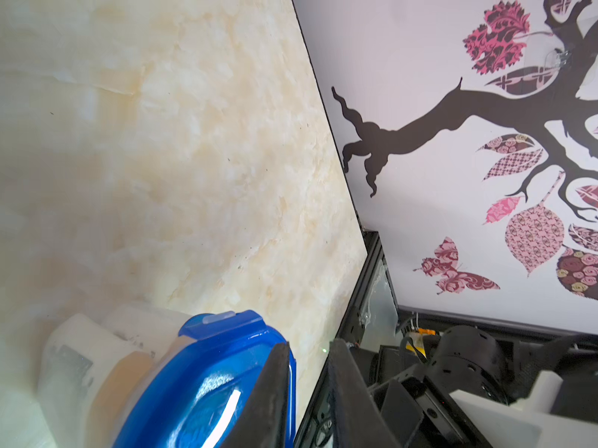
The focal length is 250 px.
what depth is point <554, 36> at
343 millimetres

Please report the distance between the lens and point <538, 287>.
559 millimetres

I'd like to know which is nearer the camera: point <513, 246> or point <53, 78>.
Point <53, 78>

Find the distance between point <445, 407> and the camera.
161 millimetres

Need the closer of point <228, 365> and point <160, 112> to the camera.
Point <228, 365>

